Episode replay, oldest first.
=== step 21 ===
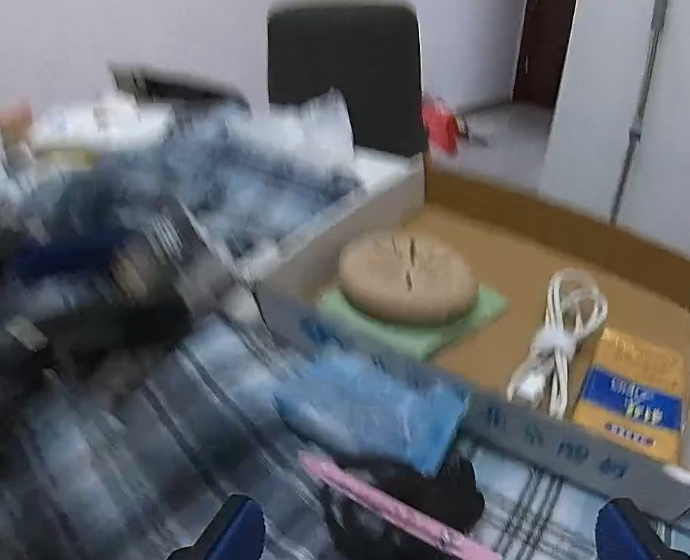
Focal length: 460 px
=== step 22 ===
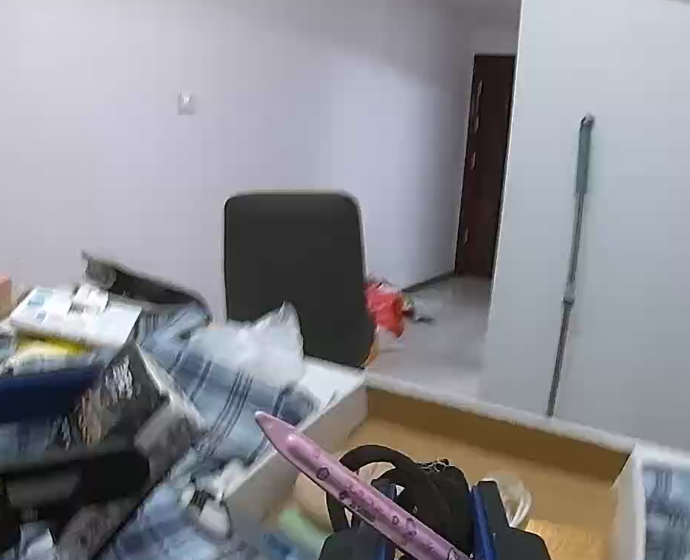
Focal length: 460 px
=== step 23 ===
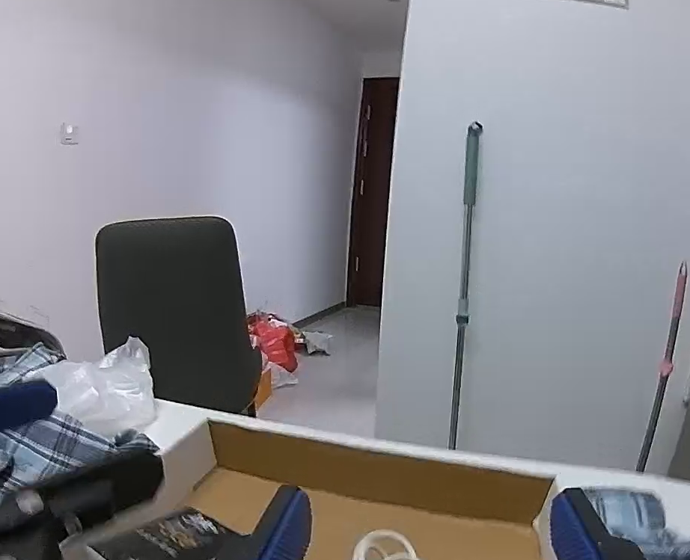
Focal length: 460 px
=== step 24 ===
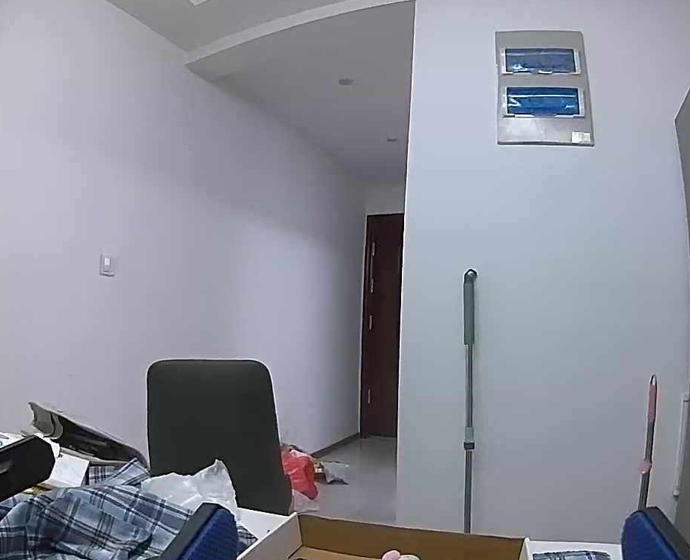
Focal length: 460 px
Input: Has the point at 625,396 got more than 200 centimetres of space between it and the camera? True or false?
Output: false
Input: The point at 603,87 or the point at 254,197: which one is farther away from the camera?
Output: The point at 254,197 is farther.
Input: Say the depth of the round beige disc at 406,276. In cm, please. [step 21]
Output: 25.4 centimetres from the camera.
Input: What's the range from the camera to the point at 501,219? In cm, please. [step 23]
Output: Roughly 120.5 centimetres.
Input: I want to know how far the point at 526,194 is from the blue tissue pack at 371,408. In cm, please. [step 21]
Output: Best guess: 21.4 centimetres.
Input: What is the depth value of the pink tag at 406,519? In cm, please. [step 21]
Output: Estimated at 13.4 centimetres.
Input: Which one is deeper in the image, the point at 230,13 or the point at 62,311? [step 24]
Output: The point at 230,13 sits farther back.
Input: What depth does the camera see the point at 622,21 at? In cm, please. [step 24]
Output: Approximately 133.6 centimetres.
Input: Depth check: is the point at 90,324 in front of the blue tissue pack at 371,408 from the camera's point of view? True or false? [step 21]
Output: true
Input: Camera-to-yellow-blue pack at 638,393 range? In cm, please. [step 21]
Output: I'd say 18.7 centimetres.
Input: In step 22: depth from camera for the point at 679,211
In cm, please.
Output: 101.2 centimetres, roughly.
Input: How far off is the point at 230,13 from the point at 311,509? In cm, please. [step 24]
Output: About 267.9 centimetres apart.
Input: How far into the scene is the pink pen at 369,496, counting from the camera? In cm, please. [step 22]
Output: The depth is 9.9 centimetres.
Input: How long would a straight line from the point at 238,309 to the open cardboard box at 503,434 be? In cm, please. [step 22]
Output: They're about 94.5 centimetres apart.
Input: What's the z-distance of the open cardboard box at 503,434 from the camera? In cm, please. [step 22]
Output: 33.5 centimetres, roughly.
